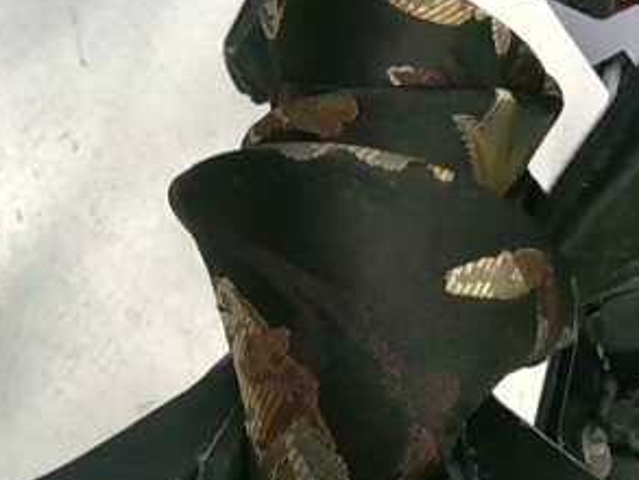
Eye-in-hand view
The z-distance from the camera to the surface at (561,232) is 0.120 m.
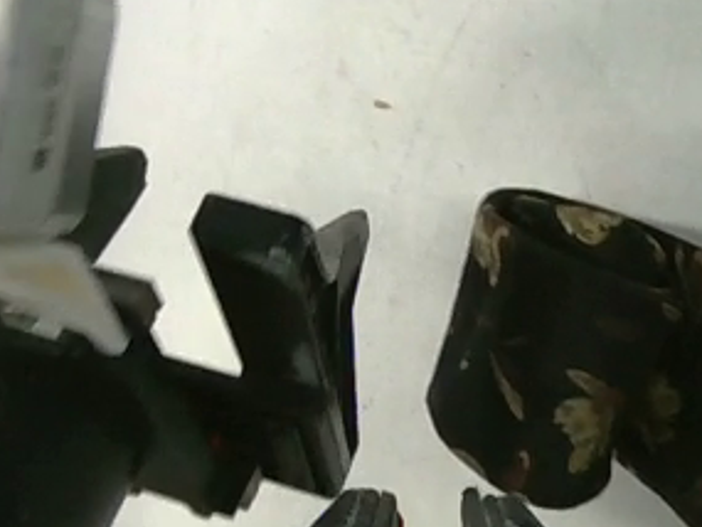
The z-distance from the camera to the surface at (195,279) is 0.586 m.
